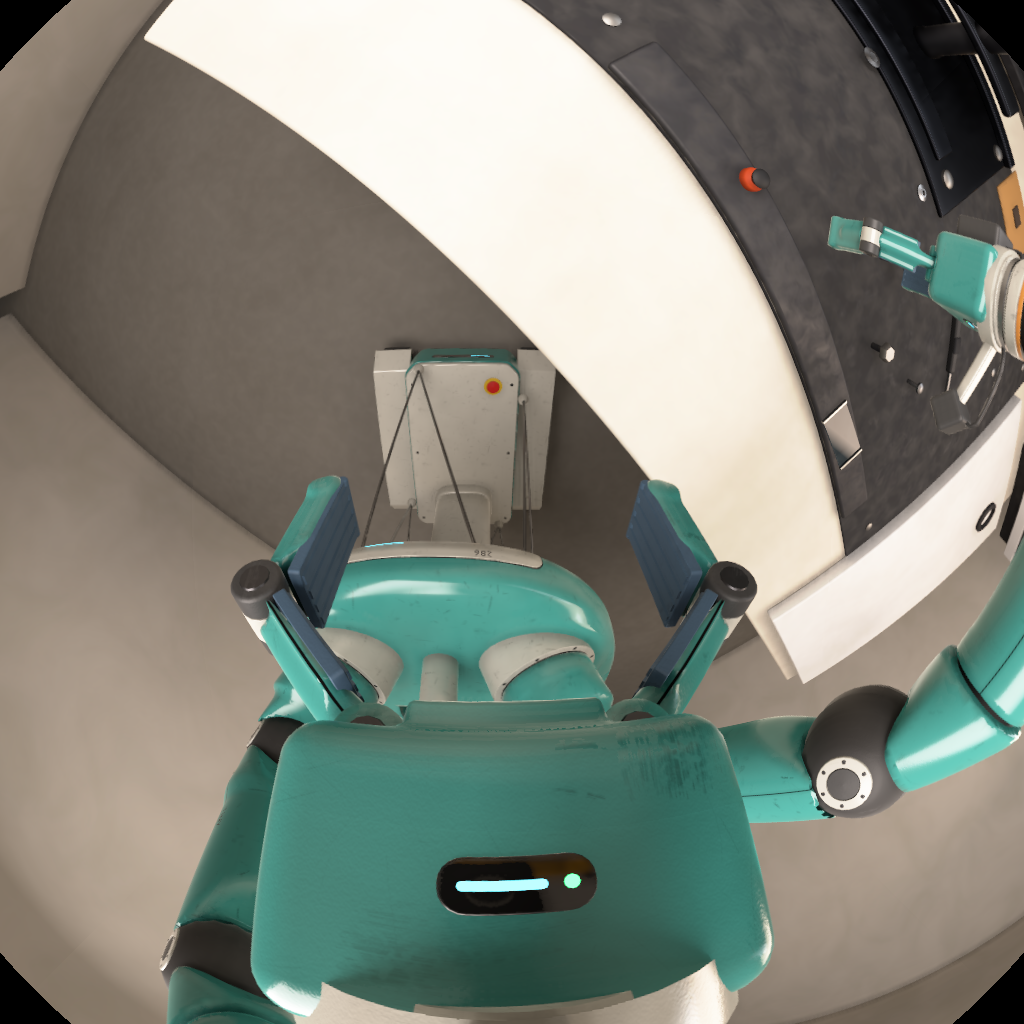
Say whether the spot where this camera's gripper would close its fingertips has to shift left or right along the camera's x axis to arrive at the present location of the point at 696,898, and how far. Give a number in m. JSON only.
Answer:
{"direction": "right", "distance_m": 0.029}

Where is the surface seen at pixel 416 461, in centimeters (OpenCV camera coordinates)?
(-27.3, -14.5, 113.8)

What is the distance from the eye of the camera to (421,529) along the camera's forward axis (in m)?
1.576

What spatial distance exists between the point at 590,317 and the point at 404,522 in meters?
1.244

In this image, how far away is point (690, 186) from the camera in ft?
1.126

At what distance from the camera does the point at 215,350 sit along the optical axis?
1.054 meters

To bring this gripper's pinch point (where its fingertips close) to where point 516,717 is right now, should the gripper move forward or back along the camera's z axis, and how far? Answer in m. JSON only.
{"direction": "back", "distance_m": 0.078}

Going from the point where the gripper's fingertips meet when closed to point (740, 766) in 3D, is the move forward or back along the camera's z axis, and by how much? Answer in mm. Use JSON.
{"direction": "forward", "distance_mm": 84}

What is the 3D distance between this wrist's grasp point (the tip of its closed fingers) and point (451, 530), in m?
0.917

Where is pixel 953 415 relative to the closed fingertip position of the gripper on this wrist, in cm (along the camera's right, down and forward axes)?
(28.9, -6.0, 0.8)

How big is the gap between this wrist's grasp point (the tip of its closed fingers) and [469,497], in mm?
1029

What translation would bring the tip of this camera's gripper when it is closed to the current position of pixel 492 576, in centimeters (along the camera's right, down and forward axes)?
(-1.7, 7.8, 33.9)

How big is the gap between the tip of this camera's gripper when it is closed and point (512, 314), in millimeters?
390

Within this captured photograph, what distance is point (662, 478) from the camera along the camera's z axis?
606 mm

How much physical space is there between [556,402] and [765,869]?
2626 mm

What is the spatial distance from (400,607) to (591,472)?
1.097 m

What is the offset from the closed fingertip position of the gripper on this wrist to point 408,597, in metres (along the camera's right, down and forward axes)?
(-0.117, 0.104, 0.330)

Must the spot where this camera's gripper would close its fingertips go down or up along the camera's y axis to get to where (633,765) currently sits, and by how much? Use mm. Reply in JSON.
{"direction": "down", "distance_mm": 37}

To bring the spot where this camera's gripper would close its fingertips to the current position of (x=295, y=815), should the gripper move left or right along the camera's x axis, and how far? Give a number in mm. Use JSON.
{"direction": "left", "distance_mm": 23}

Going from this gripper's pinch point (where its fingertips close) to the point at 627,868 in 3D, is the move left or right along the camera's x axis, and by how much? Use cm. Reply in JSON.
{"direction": "right", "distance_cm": 2.0}
